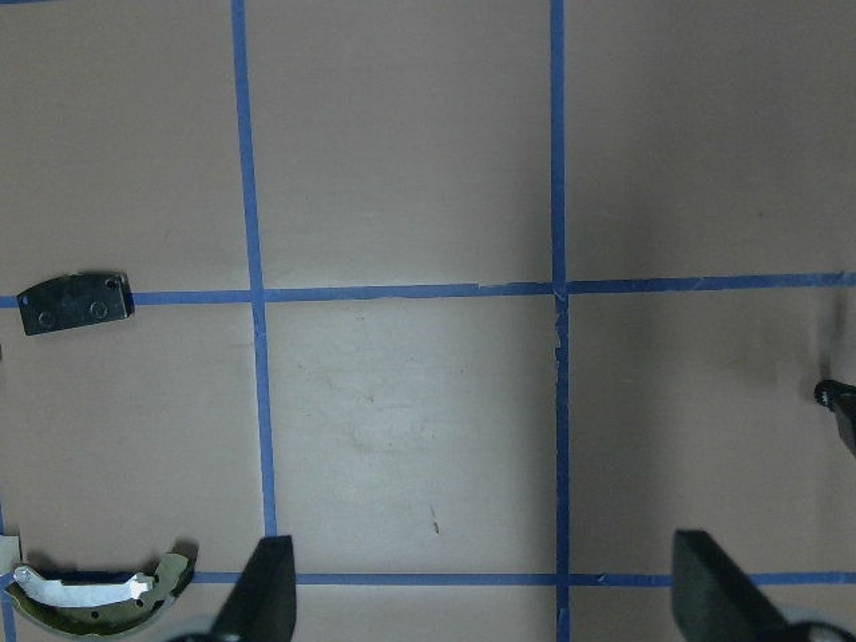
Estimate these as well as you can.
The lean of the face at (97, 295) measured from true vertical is 87 degrees.
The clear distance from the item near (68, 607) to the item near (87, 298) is 191 mm.
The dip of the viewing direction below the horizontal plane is 83 degrees.
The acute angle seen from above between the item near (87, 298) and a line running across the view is 10 degrees.
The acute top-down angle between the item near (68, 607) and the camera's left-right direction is 6 degrees.
